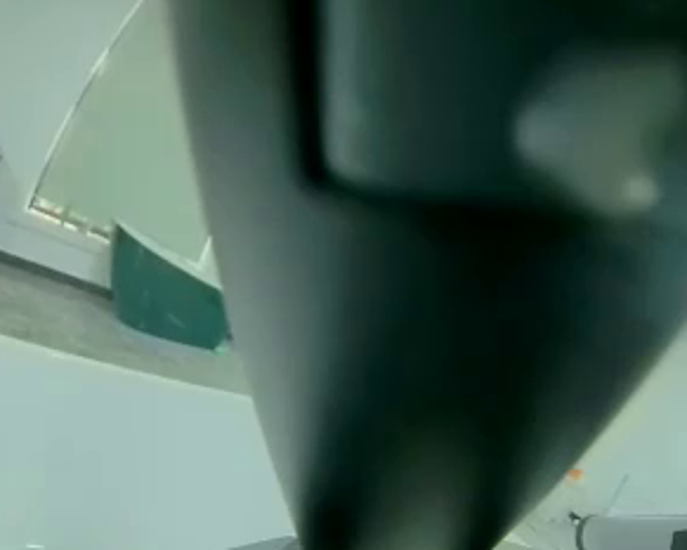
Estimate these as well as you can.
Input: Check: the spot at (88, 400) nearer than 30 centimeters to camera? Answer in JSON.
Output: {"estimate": false}
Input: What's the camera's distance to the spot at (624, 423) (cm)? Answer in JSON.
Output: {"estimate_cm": 283.7}
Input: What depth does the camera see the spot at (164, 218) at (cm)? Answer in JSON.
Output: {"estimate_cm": 300.5}
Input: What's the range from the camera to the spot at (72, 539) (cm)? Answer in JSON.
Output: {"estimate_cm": 54.7}
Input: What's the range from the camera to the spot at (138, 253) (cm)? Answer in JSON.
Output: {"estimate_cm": 231.6}
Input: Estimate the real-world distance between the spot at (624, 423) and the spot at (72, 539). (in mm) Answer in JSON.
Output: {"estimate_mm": 4283}
